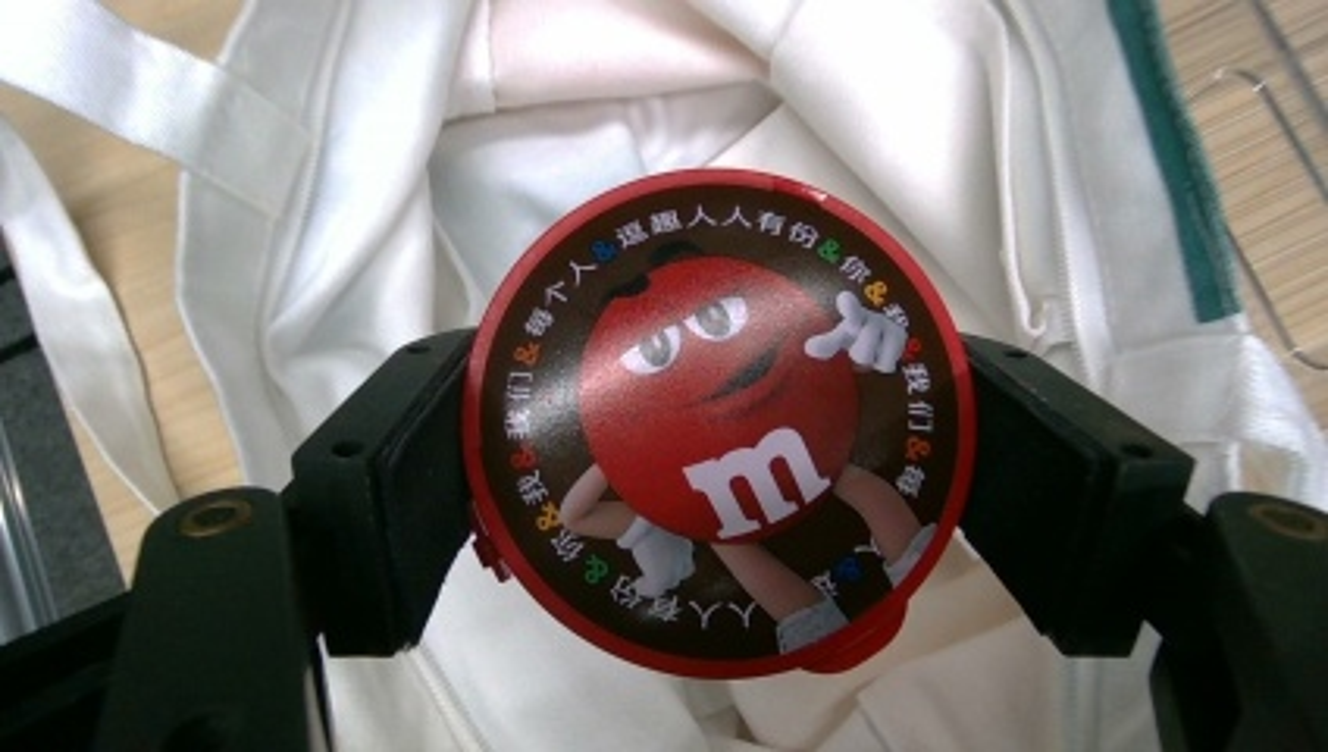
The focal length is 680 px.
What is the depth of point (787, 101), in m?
0.211
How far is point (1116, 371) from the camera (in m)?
0.156
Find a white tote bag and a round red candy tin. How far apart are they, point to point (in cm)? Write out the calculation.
White tote bag: pixel (389, 133), depth ≈ 19.0 cm
Round red candy tin: pixel (721, 390), depth ≈ 7.4 cm
Offset across the image ≈ 10.9 cm
Depth offset = 19.0 - 7.4 = 11.6 cm
Straight-line distance = √(offset across the image² + depth offset²) = √(10.9² + 11.6²) = 15.9 cm
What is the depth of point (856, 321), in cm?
7.5
